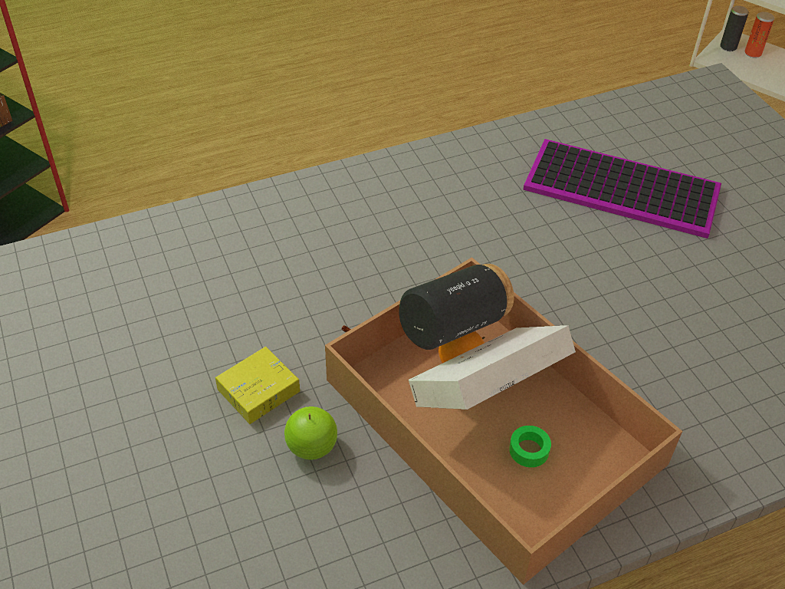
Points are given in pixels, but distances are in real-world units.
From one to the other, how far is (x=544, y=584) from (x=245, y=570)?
0.348m

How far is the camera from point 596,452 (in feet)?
4.056

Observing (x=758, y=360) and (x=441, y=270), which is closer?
(x=758, y=360)

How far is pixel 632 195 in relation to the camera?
155.2 cm

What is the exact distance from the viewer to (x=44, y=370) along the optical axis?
131.2cm

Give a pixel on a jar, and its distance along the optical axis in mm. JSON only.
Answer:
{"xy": [455, 305], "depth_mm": 1208}

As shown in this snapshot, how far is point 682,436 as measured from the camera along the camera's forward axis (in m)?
1.259

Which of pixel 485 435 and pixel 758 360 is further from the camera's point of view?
pixel 758 360

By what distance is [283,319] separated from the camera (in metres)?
1.383

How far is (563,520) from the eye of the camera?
1170mm

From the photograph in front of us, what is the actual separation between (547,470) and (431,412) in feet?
0.553

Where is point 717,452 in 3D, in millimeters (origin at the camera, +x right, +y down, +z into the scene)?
(420, 204, 1244)

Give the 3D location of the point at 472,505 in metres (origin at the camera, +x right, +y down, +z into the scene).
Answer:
(0.093, 0.246, 1.124)

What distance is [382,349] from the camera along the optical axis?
134.5 centimetres

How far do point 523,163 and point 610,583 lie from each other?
0.818m

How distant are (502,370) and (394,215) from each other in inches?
17.53

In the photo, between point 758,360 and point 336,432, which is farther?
point 758,360

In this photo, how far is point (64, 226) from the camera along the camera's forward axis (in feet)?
8.063
